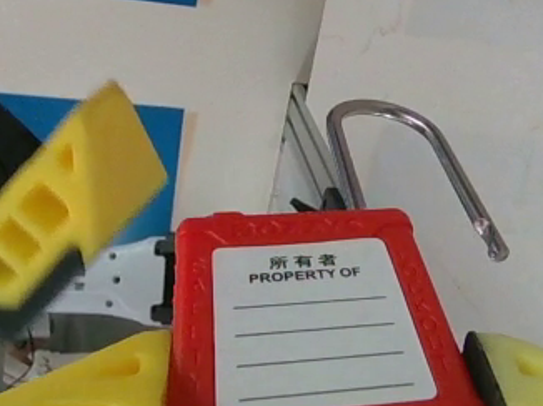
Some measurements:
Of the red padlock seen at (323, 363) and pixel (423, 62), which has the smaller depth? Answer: the red padlock seen at (323, 363)
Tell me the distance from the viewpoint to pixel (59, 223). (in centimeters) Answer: approx. 16.0 cm
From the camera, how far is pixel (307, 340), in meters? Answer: approx. 0.085 m
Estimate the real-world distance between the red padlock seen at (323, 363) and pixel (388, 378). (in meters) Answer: approx. 0.008 m
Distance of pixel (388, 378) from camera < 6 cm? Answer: no
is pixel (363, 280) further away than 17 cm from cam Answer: no
